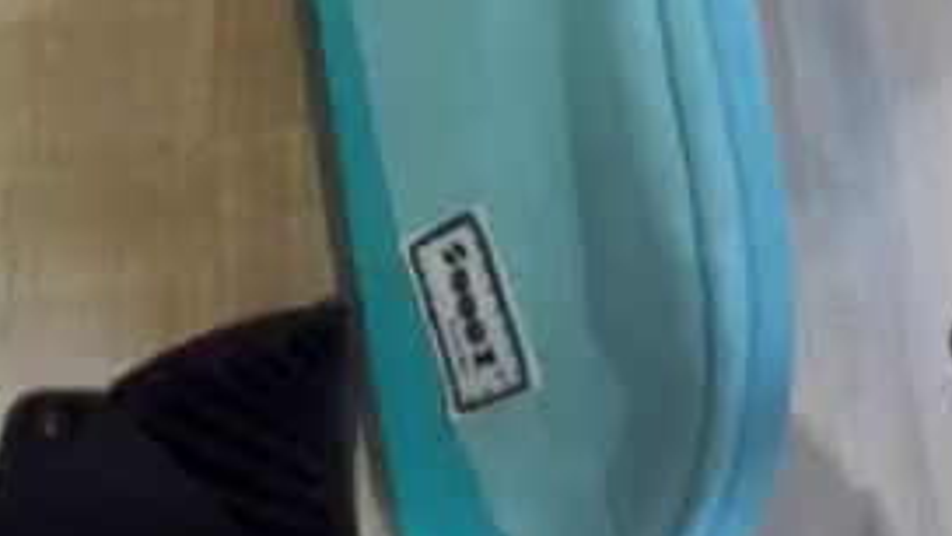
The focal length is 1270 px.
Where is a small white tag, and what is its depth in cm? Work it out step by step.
Pixel: (477, 341)
Edge pixels: (439, 224), (498, 401)
Apparent size = √((498 − 439)² + (401 − 224)²) = 187 px
Physical size ≈ 3.3 cm
Distance = focal length × physical size ÷ apparent size = 1270 × 3.3 ÷ 187 = 22.4 cm
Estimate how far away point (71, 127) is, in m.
0.268
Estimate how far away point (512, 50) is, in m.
0.219
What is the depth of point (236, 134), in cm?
27.5
